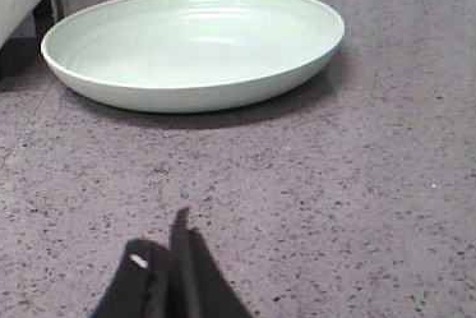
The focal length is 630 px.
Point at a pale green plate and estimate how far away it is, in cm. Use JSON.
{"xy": [190, 50], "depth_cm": 44.8}
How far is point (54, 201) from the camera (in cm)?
29.6
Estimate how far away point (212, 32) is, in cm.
47.5
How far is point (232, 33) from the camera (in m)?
0.467
